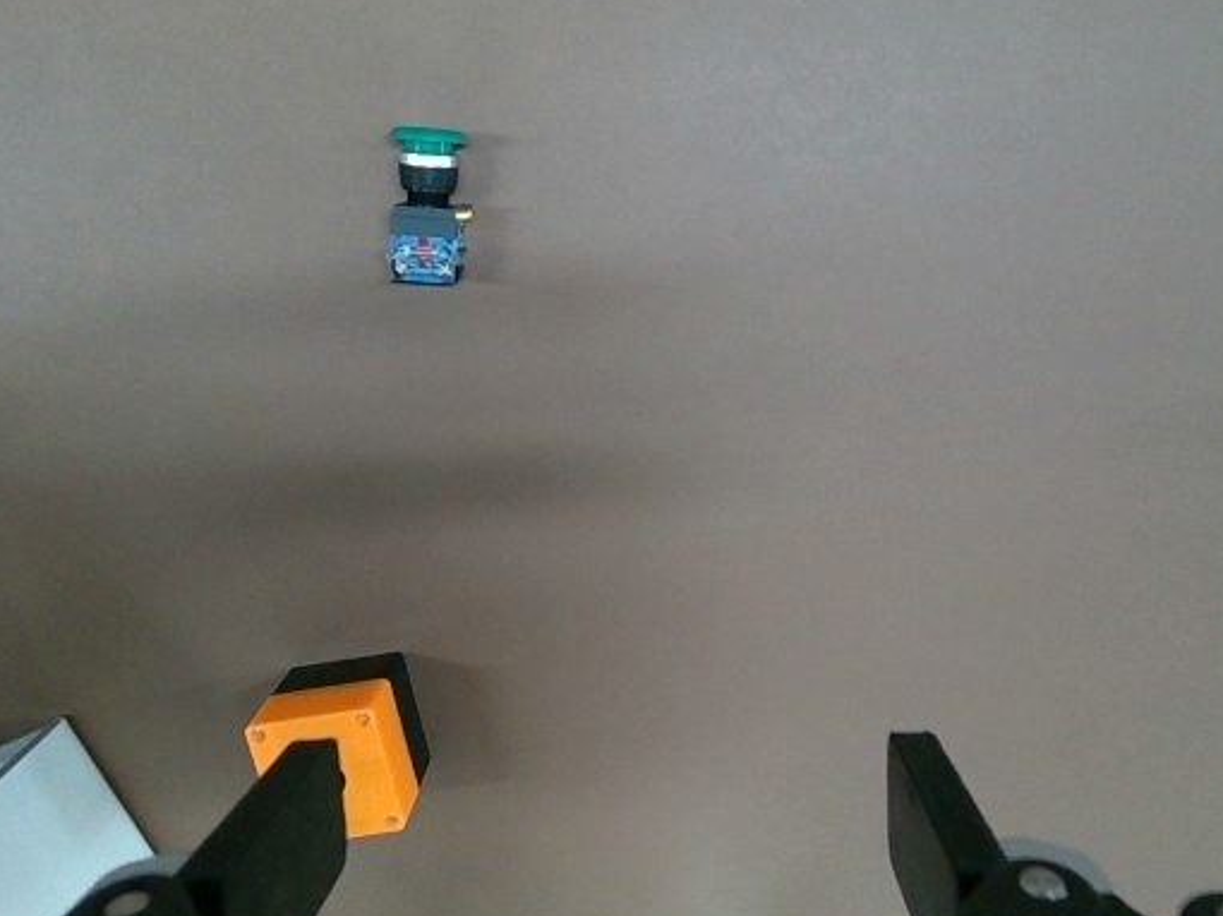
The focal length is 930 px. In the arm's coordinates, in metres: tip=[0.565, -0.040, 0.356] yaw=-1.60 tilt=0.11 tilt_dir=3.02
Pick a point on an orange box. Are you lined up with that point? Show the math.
Orange box: pixel (353, 715)
Spot straight below the gripper: (657, 374)
Error right in the picture ≈ -0.165 m
Error up in the picture ≈ -0.175 m
Picture right, in the arm's axes = (cos(yaw), sin(yaw)) = (cos(-1.60), sin(-1.60)) = (-0.029, -1.000)
Picture up, in the arm's axes = (-sin(yaw), cos(yaw)) = (1.000, -0.029)
Move = error right × picture right + error up × picture up = -0.165 × (-0.029, -1.000) + (-0.175) × (1.000, -0.029) = (-0.170, 0.170) m
New position = tip + move = (0.565, -0.040) + (-0.170, 0.170) = (0.395, 0.130) m
Distance to move = √((-0.170)² + 0.170²) = 0.240 m
Lined up (within 0.02 m)? 0.240 ≥ 0.02, so no
